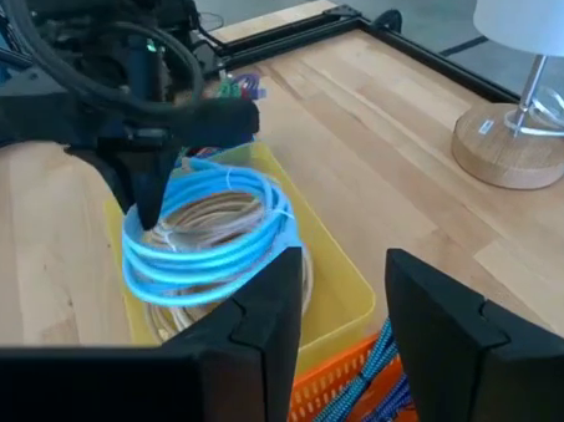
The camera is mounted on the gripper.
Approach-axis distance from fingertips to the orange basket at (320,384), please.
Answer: 137 millimetres.
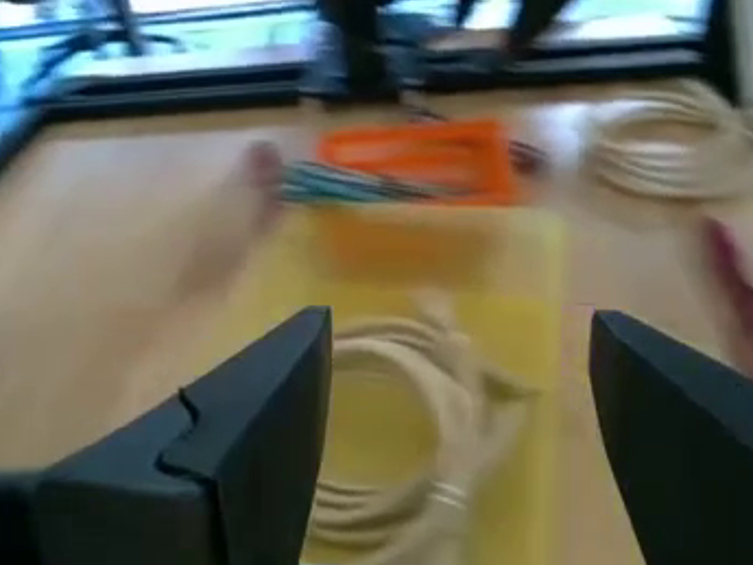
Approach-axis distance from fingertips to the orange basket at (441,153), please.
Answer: 440 millimetres.
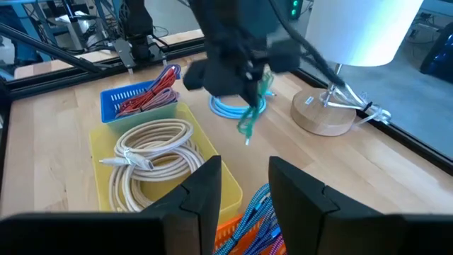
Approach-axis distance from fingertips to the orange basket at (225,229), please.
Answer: 142 millimetres.
